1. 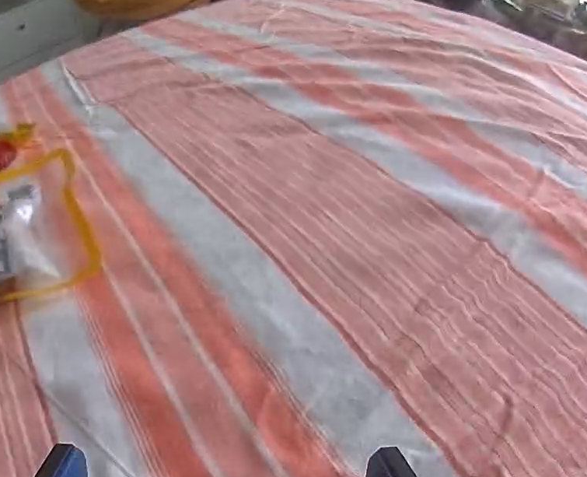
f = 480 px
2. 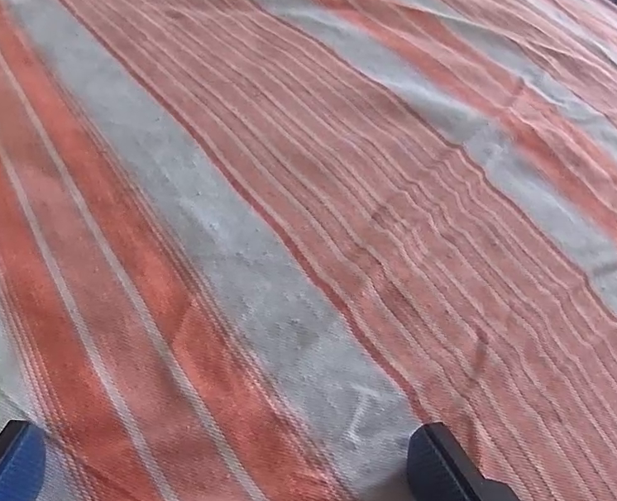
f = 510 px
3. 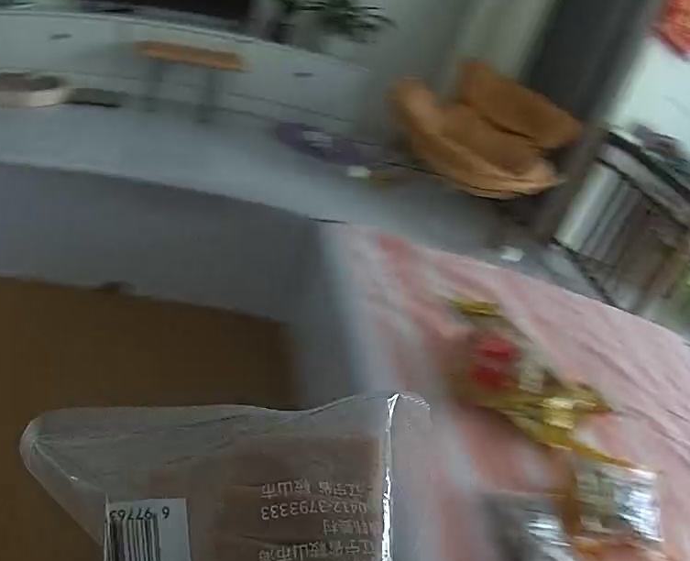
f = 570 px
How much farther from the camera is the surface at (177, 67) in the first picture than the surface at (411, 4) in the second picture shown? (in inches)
5.7
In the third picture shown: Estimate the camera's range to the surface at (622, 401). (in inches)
24.7
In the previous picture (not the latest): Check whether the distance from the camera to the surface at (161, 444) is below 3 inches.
No.
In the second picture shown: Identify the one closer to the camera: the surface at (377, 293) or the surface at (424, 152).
surface at (377, 293)
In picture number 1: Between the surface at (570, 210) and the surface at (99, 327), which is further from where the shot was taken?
surface at (570, 210)
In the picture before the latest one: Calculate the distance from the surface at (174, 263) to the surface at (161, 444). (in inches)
2.2
